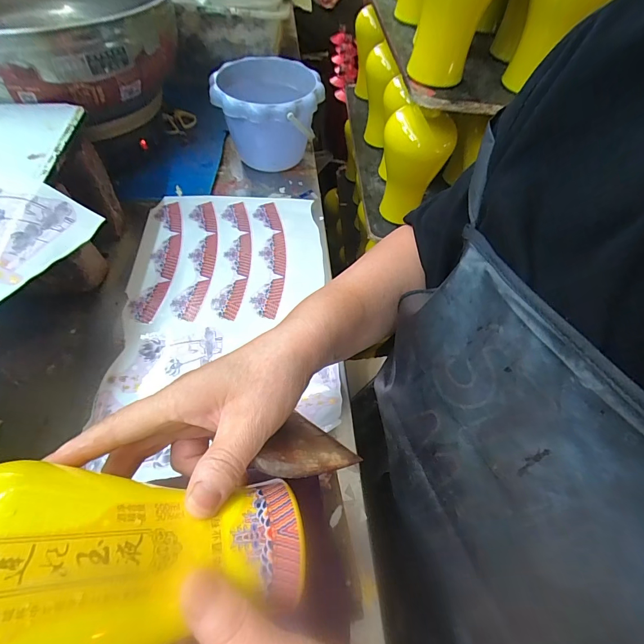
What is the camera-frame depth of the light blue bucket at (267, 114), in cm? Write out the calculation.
Edge pixels: (209, 96), (325, 96)
Actual size across the line of sight ≈ 17.5 cm
Size in pixels = 325 − 209 = 116 px
Focal length ≈ 370 px
Depth = focal length × actual size ÷ size in pixels = 370 × 17.5 ÷ 116 = 55.8 cm
